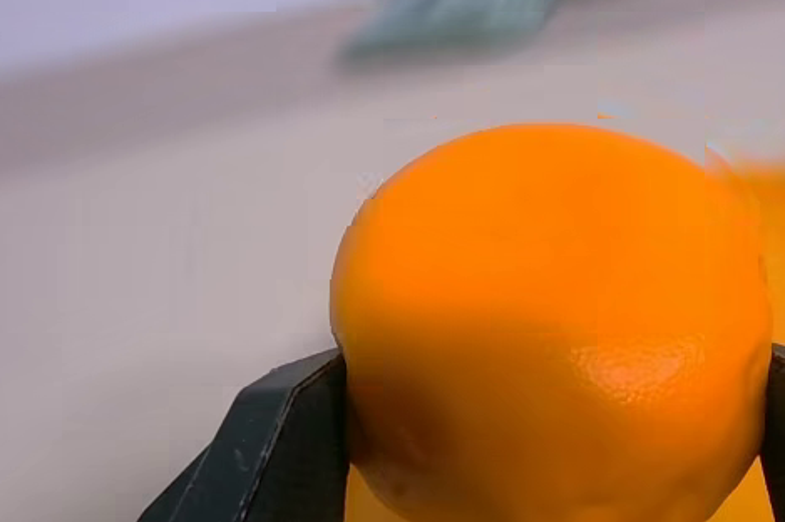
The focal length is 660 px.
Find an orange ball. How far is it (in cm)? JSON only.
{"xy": [551, 322], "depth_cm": 7.8}
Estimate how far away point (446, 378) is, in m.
0.079
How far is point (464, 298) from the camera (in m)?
0.082
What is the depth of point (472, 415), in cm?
7.8
